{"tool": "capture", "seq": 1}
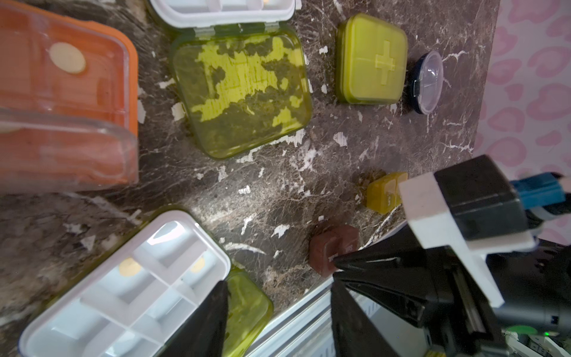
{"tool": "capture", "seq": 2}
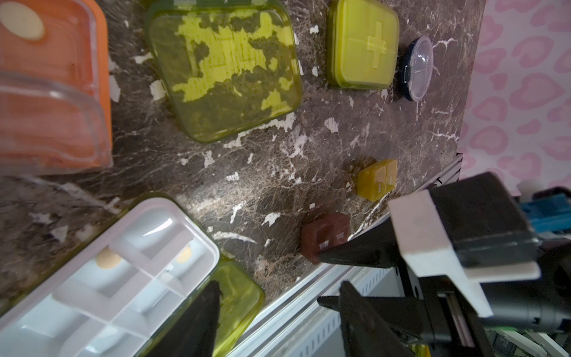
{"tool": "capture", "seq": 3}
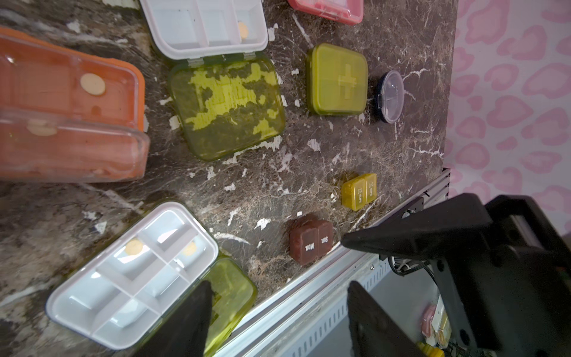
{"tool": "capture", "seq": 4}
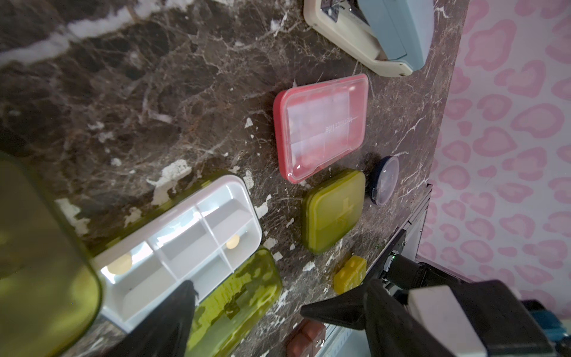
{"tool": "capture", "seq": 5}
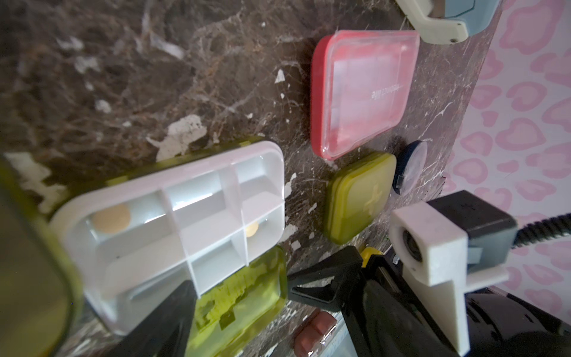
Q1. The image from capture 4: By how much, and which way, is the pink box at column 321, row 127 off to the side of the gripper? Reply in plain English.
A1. Compared with the fingertips, the pink box at column 321, row 127 sits off to the side by 3.4 centimeters right.

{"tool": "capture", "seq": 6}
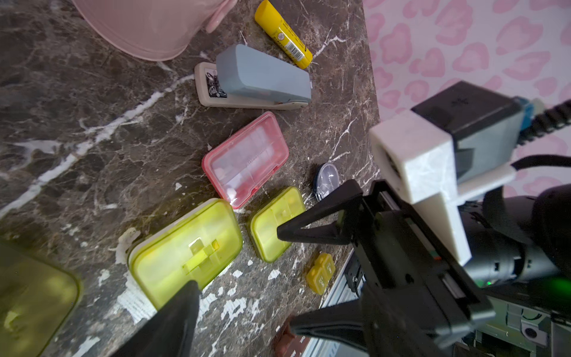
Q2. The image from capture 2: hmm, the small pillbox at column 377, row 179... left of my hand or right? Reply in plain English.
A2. To center on the small pillbox at column 377, row 179, the arm must translate right.

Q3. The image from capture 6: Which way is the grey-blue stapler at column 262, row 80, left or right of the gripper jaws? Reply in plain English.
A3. The lateral correction needed for the grey-blue stapler at column 262, row 80 is to the left.

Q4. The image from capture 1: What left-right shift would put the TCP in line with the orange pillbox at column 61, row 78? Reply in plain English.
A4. Seen from the wrist camera, the orange pillbox at column 61, row 78 is offset from the fingertips by 9.4 centimeters left.

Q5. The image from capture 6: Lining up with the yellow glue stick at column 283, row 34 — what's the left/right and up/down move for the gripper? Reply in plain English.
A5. You point straight at the yellow glue stick at column 283, row 34 after moving 0.6 centimeters right and 12.8 centimeters up.

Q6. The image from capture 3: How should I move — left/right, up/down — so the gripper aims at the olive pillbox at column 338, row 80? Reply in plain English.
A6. The gripper is lined up with the olive pillbox at column 338, row 80 once it moves 6.9 centimeters right and 7.8 centimeters up.

